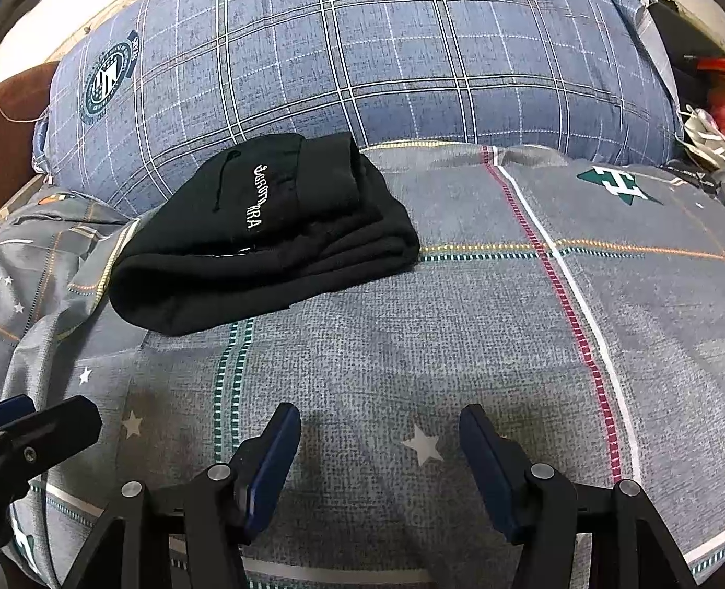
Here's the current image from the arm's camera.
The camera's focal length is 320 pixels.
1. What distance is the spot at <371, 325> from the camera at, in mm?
151
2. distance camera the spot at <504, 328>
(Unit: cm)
13.6
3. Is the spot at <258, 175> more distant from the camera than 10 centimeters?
yes
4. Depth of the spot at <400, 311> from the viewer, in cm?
15.4
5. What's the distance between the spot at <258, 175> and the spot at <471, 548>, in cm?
21.3
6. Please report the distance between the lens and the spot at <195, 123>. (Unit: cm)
34.8
